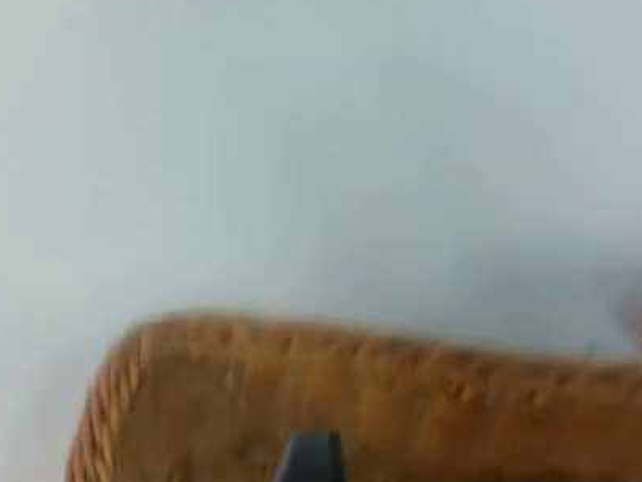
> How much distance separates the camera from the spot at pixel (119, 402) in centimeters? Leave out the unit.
30.9
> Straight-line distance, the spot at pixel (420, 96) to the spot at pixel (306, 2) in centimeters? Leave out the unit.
7.3
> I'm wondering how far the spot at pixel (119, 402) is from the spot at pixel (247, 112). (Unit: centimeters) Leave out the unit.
17.6
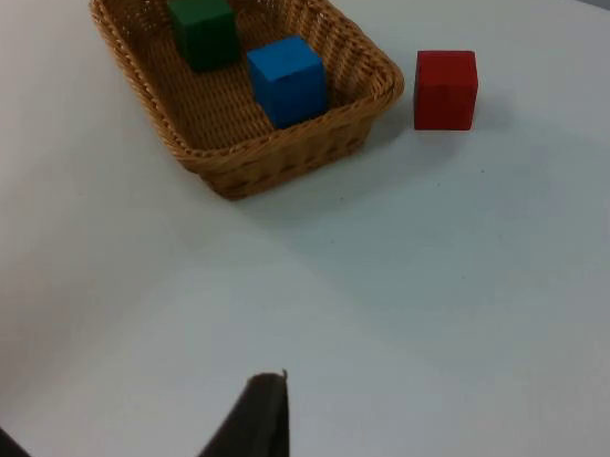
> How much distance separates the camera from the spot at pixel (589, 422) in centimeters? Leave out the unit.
40.4
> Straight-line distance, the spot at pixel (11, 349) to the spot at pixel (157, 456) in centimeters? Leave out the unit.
13.5
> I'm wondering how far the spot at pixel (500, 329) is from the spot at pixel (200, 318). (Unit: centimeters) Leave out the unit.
20.5
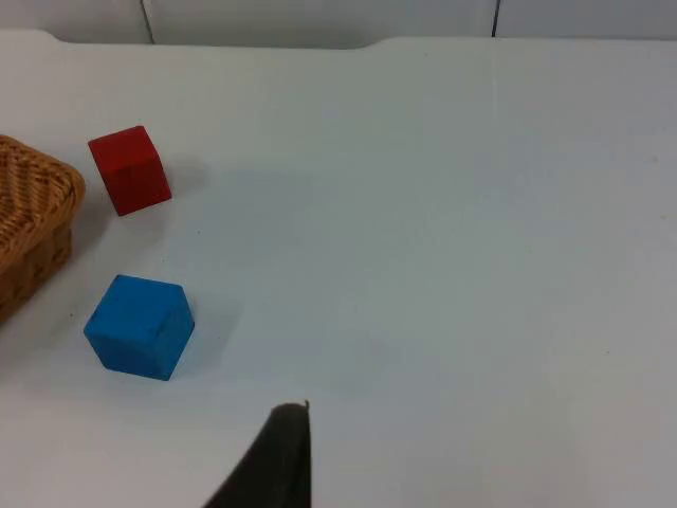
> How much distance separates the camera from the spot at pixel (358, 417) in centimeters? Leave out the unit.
42.7
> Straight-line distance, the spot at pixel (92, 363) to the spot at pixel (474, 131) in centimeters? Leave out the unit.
39.6
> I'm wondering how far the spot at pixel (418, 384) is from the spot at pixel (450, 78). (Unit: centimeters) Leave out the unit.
36.9
